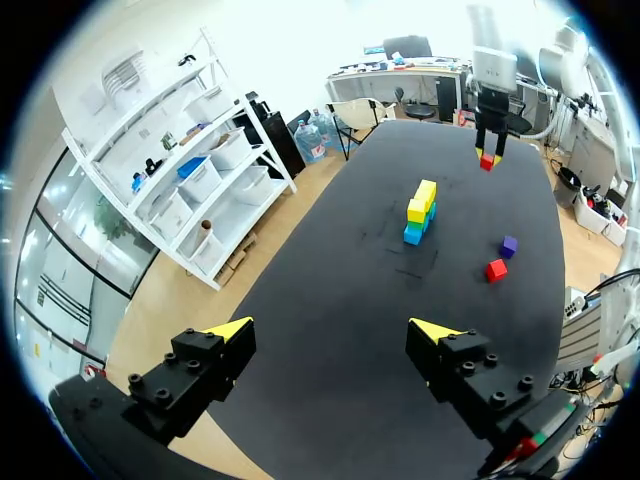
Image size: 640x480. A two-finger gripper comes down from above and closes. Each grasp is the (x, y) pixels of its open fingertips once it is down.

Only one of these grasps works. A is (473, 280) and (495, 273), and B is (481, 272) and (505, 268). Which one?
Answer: B

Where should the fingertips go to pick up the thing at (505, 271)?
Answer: [[487, 257], [501, 291]]

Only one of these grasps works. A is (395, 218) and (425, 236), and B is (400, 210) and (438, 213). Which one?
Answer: B

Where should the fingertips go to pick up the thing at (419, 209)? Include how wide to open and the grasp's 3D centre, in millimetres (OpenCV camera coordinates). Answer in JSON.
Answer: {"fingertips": [[400, 206], [439, 215]], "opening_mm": 82, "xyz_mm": [177, -67, 384]}

